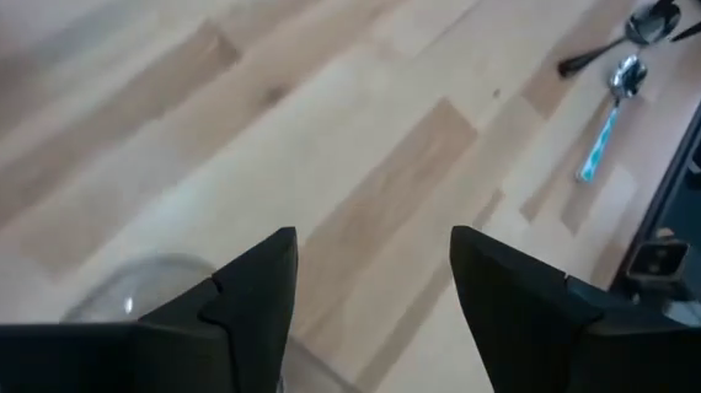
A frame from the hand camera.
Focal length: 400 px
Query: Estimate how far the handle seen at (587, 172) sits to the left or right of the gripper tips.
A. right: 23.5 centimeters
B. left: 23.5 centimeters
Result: A
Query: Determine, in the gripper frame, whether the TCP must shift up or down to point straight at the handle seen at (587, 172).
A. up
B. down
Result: B
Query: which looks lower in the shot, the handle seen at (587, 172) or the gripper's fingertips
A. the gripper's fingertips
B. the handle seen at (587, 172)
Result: A
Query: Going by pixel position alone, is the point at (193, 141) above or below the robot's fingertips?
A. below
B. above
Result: B
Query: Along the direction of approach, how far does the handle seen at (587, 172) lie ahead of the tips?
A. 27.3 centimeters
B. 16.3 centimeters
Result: A
